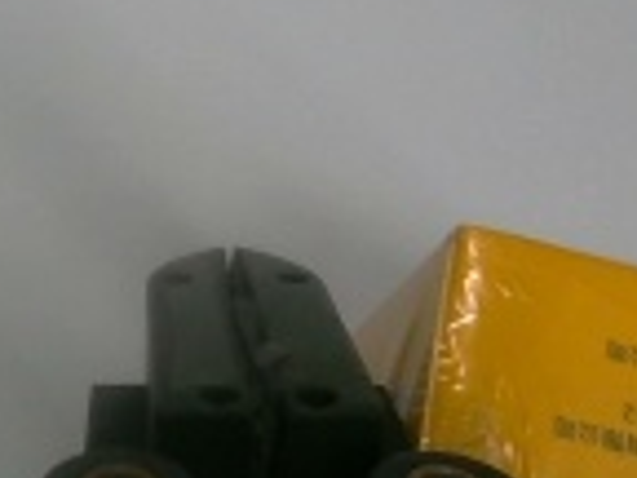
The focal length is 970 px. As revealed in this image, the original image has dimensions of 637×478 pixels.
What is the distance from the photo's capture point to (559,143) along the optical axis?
173 mm

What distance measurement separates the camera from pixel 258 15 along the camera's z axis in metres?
0.167

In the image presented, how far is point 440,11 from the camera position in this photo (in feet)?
0.584

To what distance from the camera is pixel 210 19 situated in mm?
164

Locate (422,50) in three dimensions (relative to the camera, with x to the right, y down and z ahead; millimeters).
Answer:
(17, -32, 173)

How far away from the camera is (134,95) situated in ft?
0.507

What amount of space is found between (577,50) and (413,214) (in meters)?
0.047

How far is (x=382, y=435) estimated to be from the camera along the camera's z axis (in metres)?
0.082

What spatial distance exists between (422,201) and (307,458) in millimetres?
88

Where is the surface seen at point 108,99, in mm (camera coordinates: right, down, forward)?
(-34, -22, 153)

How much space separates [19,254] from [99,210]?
0.047 feet

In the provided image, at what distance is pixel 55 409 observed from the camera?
0.428 feet

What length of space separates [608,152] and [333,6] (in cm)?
5.2

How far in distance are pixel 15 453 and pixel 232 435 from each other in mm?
61

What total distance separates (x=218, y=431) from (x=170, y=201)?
2.95 inches

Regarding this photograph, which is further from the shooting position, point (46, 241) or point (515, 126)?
point (515, 126)

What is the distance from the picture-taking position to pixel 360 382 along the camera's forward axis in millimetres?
85

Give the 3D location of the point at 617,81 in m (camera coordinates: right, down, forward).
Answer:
(0.050, -0.027, 0.182)

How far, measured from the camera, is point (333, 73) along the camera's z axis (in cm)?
16.6
